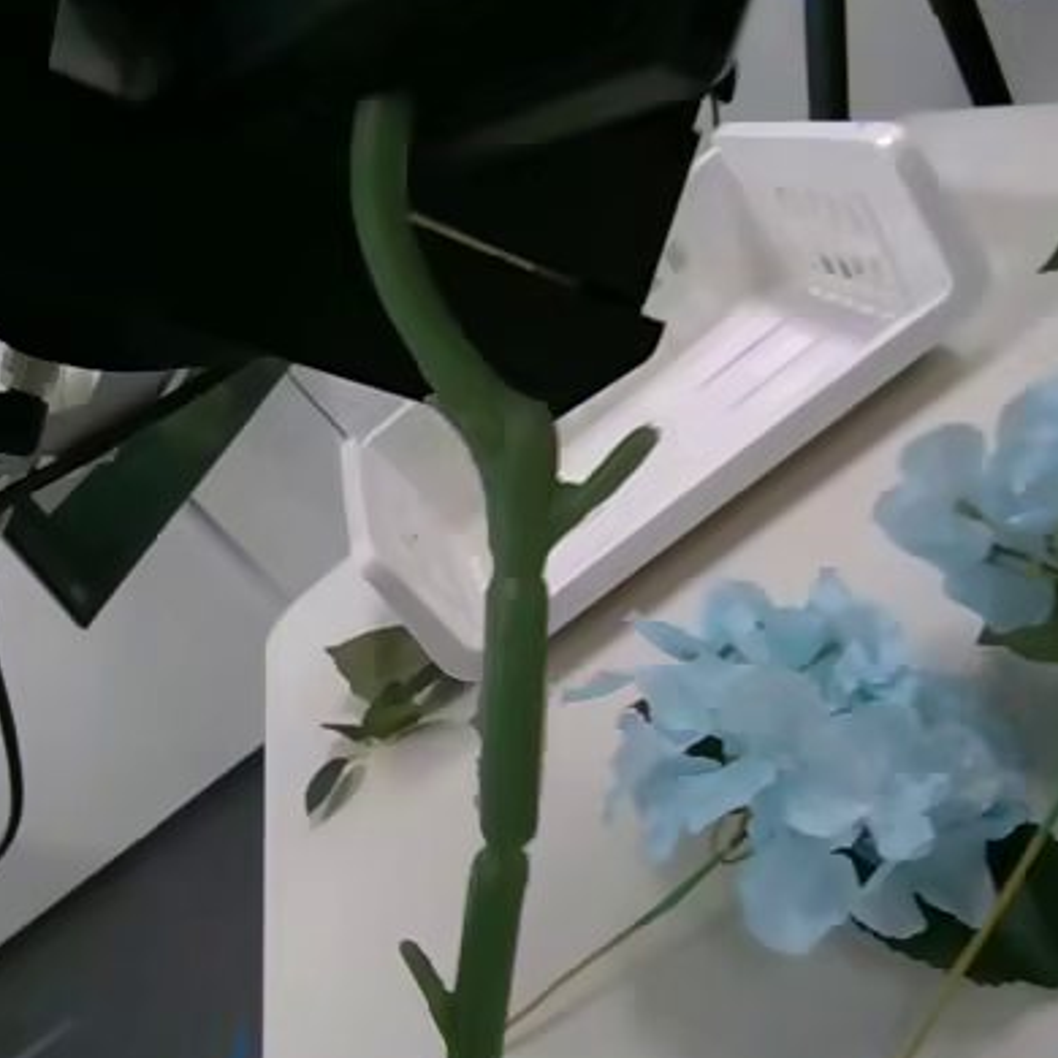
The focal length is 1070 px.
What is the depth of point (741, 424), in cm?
67.2
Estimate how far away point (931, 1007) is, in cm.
33.0
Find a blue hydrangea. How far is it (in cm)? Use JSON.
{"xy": [839, 777], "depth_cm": 32.3}
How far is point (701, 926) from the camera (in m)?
0.415
